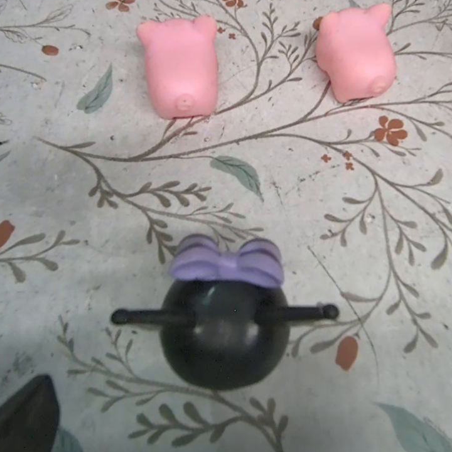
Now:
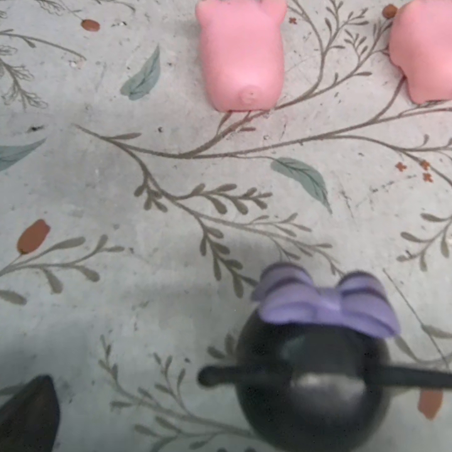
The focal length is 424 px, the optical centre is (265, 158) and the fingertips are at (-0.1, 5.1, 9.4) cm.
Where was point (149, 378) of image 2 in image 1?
[100, 349]
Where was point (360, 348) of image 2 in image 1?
[255, 298]
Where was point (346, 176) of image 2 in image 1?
[277, 168]
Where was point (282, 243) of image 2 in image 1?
[219, 229]
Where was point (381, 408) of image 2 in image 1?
[276, 346]
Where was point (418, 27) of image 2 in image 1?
[334, 36]
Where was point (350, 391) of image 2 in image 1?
[246, 332]
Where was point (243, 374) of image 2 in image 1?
[149, 316]
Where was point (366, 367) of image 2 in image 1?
[257, 311]
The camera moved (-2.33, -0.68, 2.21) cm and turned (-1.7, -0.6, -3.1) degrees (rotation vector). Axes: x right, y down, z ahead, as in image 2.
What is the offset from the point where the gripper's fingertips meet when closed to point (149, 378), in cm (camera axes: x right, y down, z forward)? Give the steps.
In image 1: (100, 349)
Lens distortion: small
Without the rotation = (100, 349) rotated by (1.7, 0.6, 3.1) degrees = (98, 324)
Shift in y = 324 - 378 = -54 px
Pixels from centre = 324 - 158 = 166 px
Depth = (focal length · move down - pixels from centre · move ahead) / shift = (424 · (-0.68) - 166 · 2.21) / (-54) = (-288.32 - 366.86) / (-54) = -655.18 / (-54) = 12.1 cm
Right of the camera ≈ -3.3 cm
Down from the camera ≈ 5.9 cm
Offset = (right, down, depth) - fingertips = (-3.3, 5.9, 12.1) - (-0.1, 5.1, 9.4) = (-3.2, 0.8, 2.7) cm
Between the fingers? no
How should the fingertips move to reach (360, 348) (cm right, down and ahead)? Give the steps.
In image 1: (255, 298)
Lens distortion: small
Without the rotation = (255, 298) rotated by (1.7, 0.6, 3.1) degrees = (252, 284)
Shift in x = 252 - 360 = -108 px
Pixels from centre = 252 - 265 = -13 px
Depth = (focal length · move right - pixels from centre · move ahead) / shift = (424 · (-2.33) - (-13) · 2.21) / (-108) = (-987.92 - (-28.73)) / (-108) = -959.19 / (-108) = 8.9 cm
Right of the camera ≈ 2.0 cm
Down from the camera ≈ 3.7 cm
Offset = (right, down, depth) - fingertips = (2.0, 3.7, 8.9) - (-0.1, 5.1, 9.4) = (2.1, -1.4, -0.5) cm
Between the fingers? maybe
